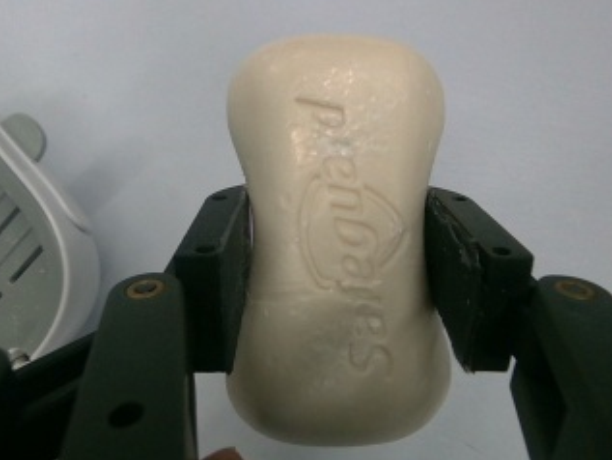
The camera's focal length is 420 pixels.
**Question:** Camera-to-point 8,86 range?
**Answer:** The distance between the lens and point 8,86 is 20 cm.

**Question:** Which is further off, point 568,267 or point 203,348?
**Answer:** From the camera's viewpoint, the farther of point 568,267 and point 203,348 is point 568,267.

**Question:** Please identify which of point 603,167 and point 62,366 is nearest the camera.
**Answer:** Out of point 603,167 and point 62,366, closest to the camera is point 62,366.

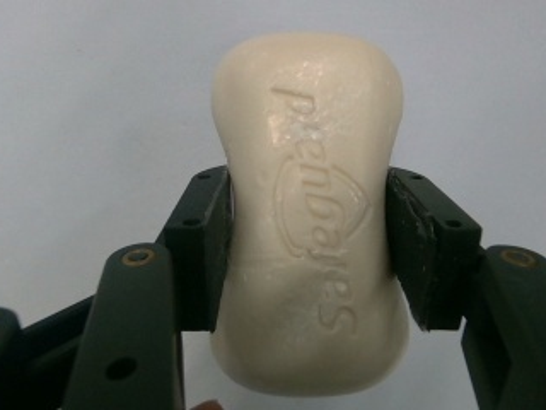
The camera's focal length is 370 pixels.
**Question:** Camera-to-point 429,87 range?
**Answer:** The distance between the lens and point 429,87 is 17 cm.

**Question:** Please identify which of point 132,296 and point 511,123 is nearest the camera.
**Answer:** Out of point 132,296 and point 511,123, closest to the camera is point 132,296.

